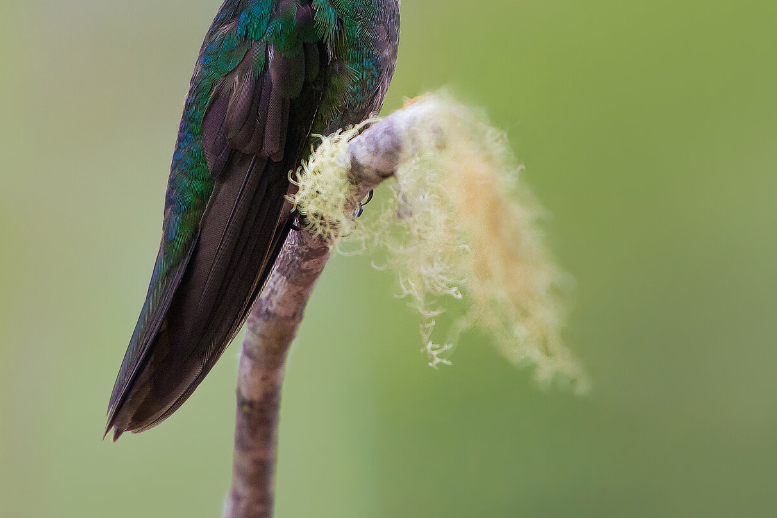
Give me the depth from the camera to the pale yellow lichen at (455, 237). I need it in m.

approx. 0.167 m

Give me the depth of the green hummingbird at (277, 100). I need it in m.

approx. 0.194 m

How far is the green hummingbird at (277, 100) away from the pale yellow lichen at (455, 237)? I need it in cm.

approx. 4.6 cm

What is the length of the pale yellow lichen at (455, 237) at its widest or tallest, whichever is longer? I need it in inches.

approx. 1.9 in

